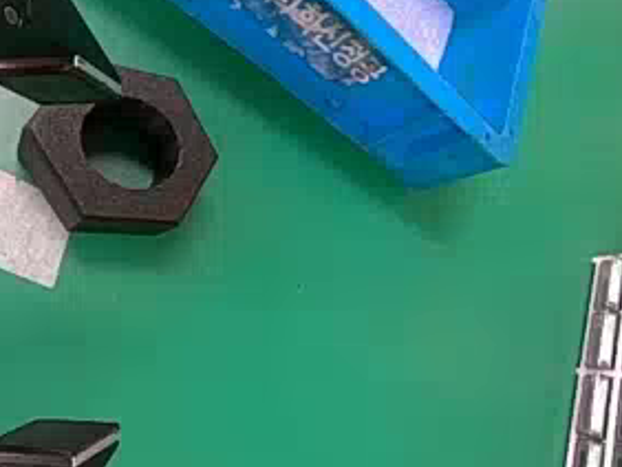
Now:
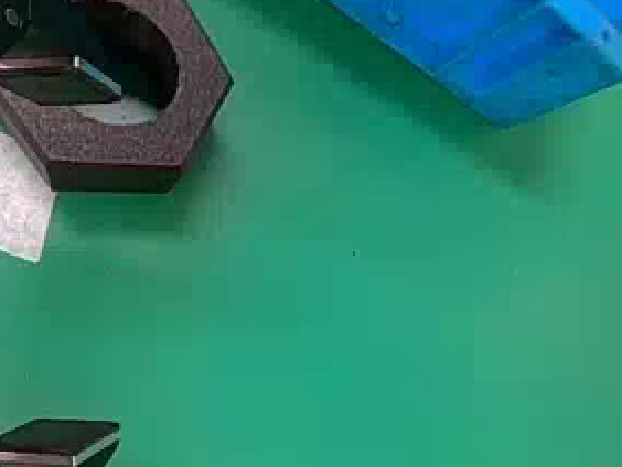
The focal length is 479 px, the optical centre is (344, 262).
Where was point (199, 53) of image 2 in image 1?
[194, 135]
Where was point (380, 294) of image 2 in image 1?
[317, 319]
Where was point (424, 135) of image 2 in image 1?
[356, 194]
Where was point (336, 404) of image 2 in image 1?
[280, 407]
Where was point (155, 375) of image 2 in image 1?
[139, 380]
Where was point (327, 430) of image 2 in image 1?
[272, 428]
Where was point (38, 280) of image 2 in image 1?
[52, 303]
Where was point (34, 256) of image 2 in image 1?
[49, 283]
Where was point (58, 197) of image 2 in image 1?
[71, 236]
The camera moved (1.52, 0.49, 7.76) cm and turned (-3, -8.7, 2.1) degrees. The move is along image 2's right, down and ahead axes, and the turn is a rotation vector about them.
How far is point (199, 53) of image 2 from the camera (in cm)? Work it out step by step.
Same point in image 1: (194, 135)
Lens distortion: small
Corrected for the turn = (194, 135) rotated by (3, 8.7, -2.1) degrees = (264, 117)
Parallax in x = 264 - 199 = 65 px
Pixels from centre = 264 - 344 = -80 px
Depth = (focal length * move right - pixels from centre * move ahead) / parallax = (479 * 1.52 - (-80) * 7.76) / 65 = (728.08 - (-620.8)) / 65 = 1348.88 / 65 = 20.8 cm
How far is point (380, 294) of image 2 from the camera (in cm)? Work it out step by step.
Same point in image 1: (317, 319)
Lens distortion: small
Corrected for the turn = (317, 319) rotated by (3, 8.7, -2.1) degrees = (392, 293)
Parallax in x = 392 - 380 = 12 px
Pixels from centre = 392 - 344 = 48 px
Depth = (focal length * move right - pixels from centre * move ahead) / parallax = (479 * 1.52 - 48 * 7.76) / 12 = (728.08 - 372.48) / 12 = 355.6 / 12 = 29.6 cm
